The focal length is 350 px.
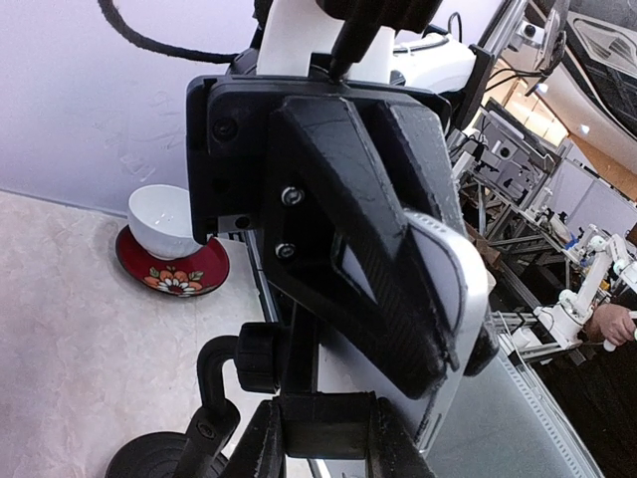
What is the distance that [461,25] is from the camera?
1.708 ft

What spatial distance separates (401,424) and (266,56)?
4.56 inches

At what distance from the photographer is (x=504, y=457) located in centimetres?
39.9

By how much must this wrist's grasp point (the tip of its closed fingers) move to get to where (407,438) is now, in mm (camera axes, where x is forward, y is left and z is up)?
(-25, -19, 6)

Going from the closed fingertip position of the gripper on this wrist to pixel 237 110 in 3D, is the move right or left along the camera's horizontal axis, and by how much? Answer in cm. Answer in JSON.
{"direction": "left", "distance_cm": 2.4}

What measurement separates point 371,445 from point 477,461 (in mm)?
436

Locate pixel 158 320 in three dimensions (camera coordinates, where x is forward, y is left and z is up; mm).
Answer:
(366, 183, -92)

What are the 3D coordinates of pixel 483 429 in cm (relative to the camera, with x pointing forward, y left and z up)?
(43.5, -24.5, -28.4)

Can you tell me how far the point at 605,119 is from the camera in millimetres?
3228

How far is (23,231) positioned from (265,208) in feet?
1.445

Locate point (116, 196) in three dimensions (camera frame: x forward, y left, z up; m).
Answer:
(0.527, 0.343, 0.073)

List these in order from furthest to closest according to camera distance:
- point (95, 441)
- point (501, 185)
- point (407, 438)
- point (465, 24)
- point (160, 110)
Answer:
point (501, 185) → point (465, 24) → point (160, 110) → point (95, 441) → point (407, 438)

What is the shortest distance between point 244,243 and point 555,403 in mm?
712

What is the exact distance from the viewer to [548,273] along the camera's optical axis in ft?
9.463

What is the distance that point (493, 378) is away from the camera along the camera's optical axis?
1.820ft

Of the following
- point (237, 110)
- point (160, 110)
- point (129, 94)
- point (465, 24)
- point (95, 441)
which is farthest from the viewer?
point (465, 24)

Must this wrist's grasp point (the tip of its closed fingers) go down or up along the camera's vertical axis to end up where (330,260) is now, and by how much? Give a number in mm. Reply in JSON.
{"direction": "up", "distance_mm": 44}

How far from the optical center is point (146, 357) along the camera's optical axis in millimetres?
320

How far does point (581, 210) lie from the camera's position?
9.677ft

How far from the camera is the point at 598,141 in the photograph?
11.646ft

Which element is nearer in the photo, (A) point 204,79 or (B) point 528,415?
(A) point 204,79

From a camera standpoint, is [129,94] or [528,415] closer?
[129,94]

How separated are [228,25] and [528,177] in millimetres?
3708

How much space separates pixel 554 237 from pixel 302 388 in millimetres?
3380

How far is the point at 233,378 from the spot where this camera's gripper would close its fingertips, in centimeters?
29.1

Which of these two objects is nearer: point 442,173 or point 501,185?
point 442,173

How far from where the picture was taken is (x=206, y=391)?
0.136m
